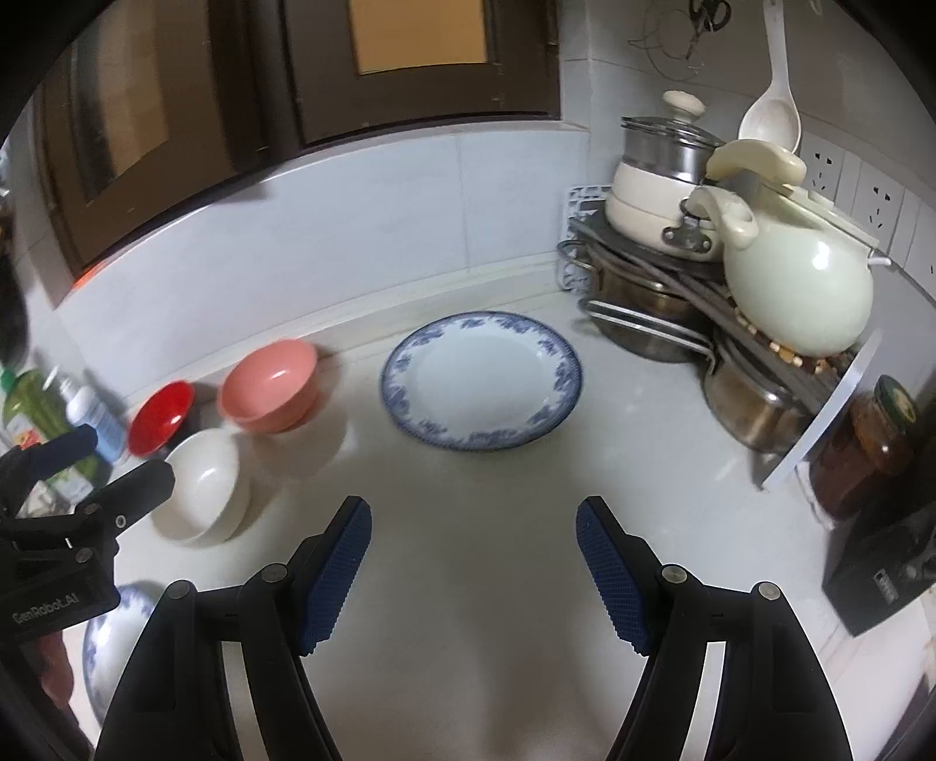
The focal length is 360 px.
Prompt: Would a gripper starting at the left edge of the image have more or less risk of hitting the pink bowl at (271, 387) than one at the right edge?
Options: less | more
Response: more

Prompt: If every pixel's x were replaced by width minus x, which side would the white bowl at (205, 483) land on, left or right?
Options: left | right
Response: right

